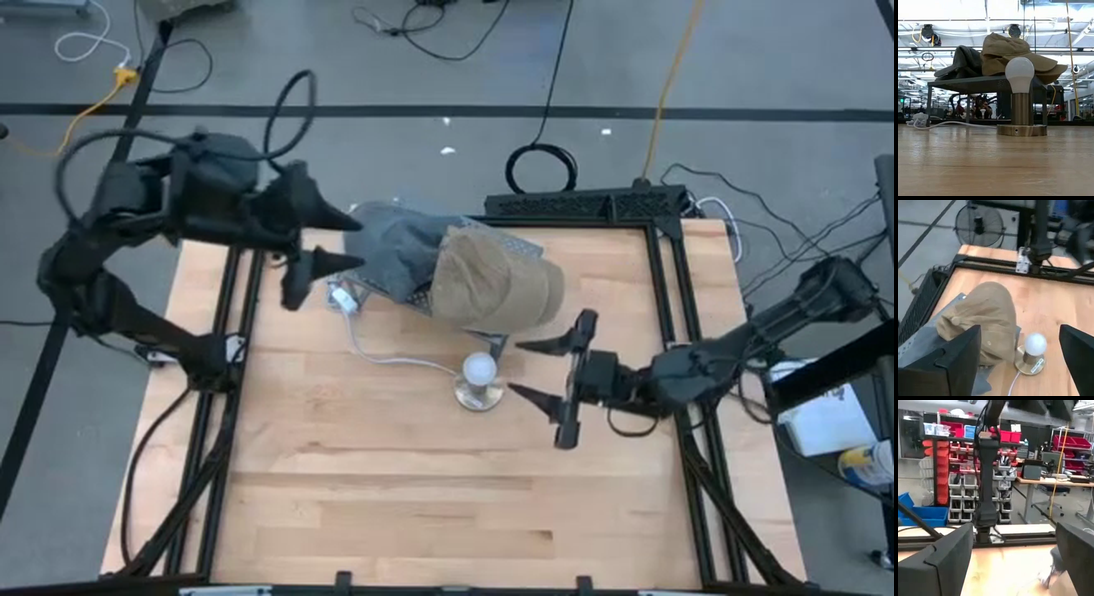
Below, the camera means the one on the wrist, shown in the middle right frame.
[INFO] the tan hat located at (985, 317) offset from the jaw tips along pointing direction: 231 millimeters
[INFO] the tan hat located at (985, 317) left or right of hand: left
